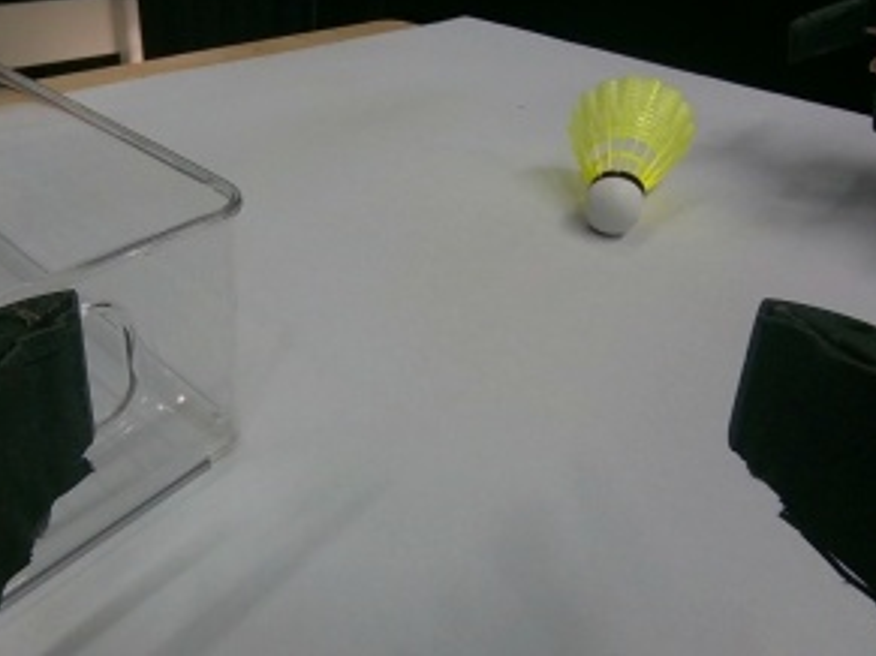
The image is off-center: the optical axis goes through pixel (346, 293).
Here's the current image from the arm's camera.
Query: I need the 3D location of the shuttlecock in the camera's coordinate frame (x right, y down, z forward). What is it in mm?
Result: [142, -83, 323]
